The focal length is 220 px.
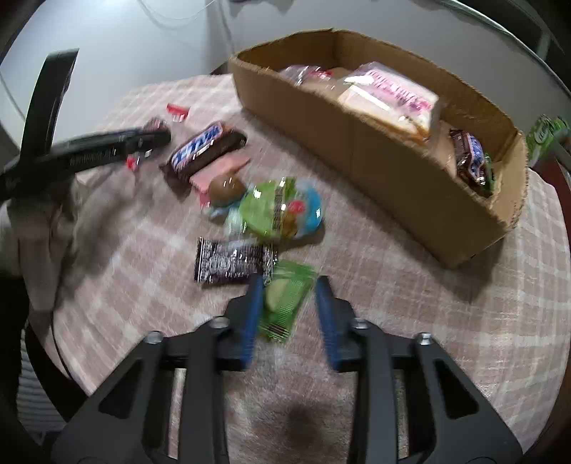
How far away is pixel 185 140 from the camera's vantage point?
7.93 inches

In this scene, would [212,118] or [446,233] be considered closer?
[446,233]

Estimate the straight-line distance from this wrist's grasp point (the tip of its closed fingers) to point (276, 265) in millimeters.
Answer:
15

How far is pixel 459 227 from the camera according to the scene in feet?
0.301

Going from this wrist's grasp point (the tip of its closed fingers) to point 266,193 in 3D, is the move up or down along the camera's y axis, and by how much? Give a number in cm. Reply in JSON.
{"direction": "up", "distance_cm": 5.6}

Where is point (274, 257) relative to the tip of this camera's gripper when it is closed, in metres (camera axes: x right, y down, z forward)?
(-0.008, -0.017, 0.004)

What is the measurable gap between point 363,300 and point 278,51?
252mm

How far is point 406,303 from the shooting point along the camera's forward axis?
0.116 m

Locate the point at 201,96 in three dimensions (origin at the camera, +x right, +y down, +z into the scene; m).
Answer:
(-0.115, -0.174, 0.243)

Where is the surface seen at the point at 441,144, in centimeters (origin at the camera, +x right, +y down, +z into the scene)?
(15.1, -7.9, 16.5)

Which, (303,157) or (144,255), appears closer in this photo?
(144,255)

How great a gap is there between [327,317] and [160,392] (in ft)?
0.226

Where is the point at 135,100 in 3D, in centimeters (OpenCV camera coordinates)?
(-27.7, -23.0, 28.4)

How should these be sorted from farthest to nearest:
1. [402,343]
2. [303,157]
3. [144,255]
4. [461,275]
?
[303,157] → [144,255] → [461,275] → [402,343]

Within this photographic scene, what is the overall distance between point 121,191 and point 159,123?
80mm

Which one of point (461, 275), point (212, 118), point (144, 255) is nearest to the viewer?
point (461, 275)

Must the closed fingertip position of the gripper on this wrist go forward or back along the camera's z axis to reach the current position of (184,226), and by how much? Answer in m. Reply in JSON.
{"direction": "forward", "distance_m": 0.024}

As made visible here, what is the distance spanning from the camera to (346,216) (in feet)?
0.483

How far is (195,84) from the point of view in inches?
10.32

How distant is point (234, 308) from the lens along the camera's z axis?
8.9cm

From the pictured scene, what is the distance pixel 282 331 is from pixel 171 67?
64.4cm

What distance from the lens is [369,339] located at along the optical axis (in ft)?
0.216

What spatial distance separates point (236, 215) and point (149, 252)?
7.8 centimetres

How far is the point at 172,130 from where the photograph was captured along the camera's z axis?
21.3 cm

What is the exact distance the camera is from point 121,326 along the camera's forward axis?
0.117m

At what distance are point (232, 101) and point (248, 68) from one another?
0.310ft

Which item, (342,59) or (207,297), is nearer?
(207,297)
